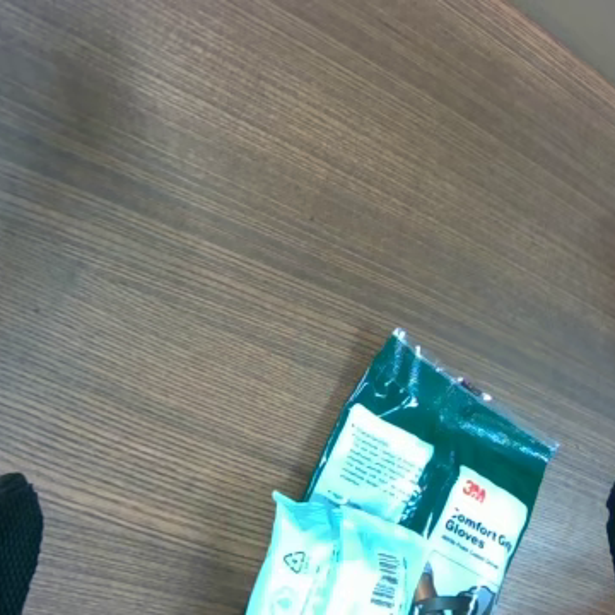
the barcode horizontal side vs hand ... right
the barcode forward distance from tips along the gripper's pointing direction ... 10 centimeters
